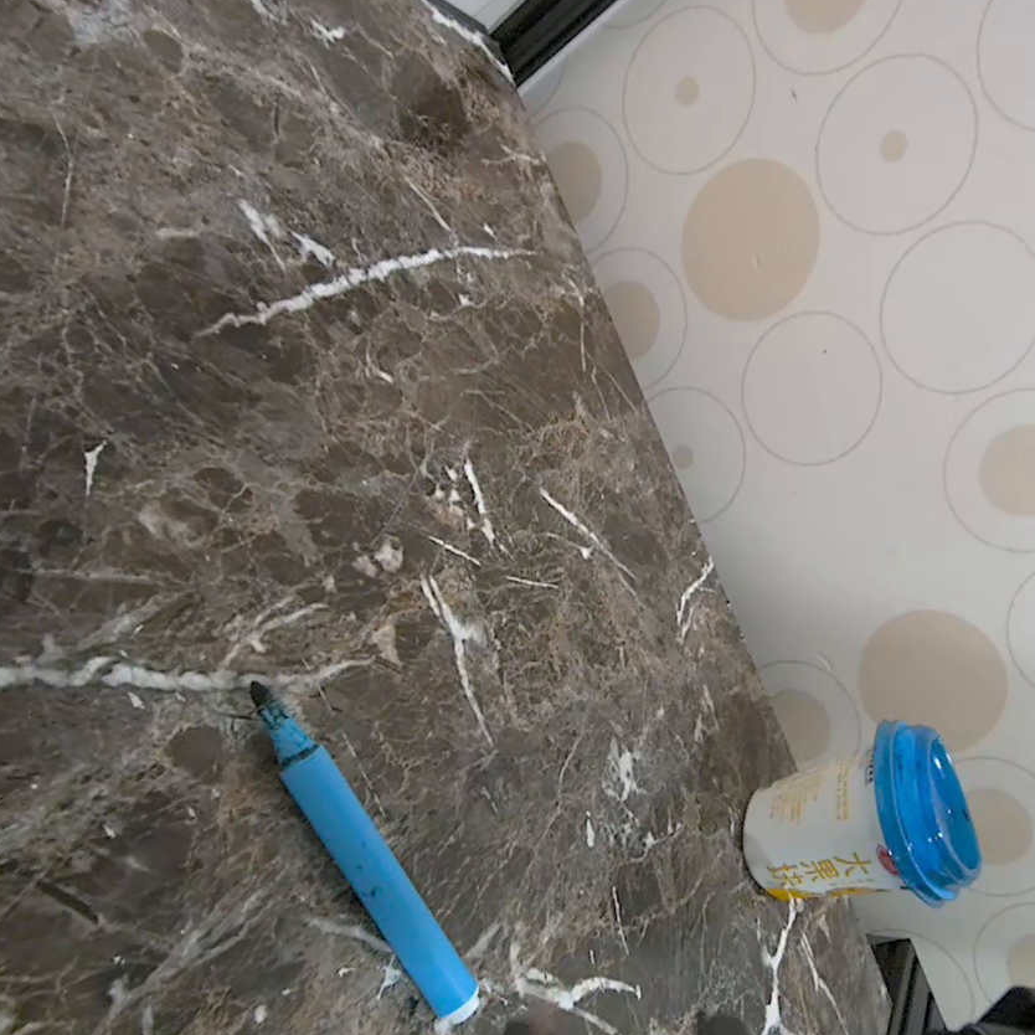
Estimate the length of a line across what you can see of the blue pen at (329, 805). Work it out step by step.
Actual size ≈ 12.1 cm
Edge pixels: (252, 686), (467, 1016)
Size in pixels = sqrt((467 - 252)^2 + (1016 - 686)^2) = 394 px
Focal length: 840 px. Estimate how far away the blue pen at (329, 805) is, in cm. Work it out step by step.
Distance = focal length * actual size / size in pixels = 840 * 12.1 / 394 = 25.8 cm
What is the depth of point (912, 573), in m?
0.61
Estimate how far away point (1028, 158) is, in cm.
53.0
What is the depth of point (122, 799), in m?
0.22
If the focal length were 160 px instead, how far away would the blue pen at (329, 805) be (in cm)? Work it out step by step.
Distance = focal length * actual size / size in pixels = 160 * 12.1 / 394 = 4.9 cm
